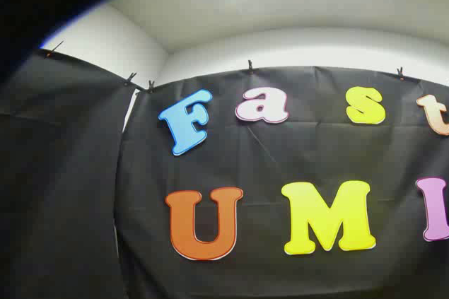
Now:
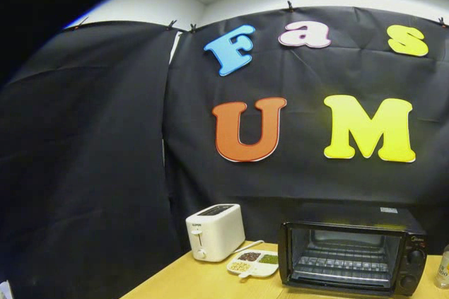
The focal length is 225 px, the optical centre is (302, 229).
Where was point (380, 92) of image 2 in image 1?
[338, 174]
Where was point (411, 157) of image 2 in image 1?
[372, 243]
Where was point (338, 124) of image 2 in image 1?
[297, 216]
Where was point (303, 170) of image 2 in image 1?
[264, 268]
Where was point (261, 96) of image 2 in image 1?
[216, 184]
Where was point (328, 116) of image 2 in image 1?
[286, 209]
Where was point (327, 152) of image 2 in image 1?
[287, 249]
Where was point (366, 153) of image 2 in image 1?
[327, 246]
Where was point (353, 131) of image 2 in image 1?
[313, 223]
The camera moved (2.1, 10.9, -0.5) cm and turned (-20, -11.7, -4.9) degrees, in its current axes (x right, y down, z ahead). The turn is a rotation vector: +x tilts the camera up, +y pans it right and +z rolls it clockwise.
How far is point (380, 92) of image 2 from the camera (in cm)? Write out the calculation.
Match in image 1: (338, 174)
Lens distortion: too large to triangulate
Estimated depth ≈ 63.9 cm
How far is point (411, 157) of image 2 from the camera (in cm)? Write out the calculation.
Match in image 1: (372, 243)
Lens distortion: too large to triangulate
Estimated depth ≈ 69.3 cm
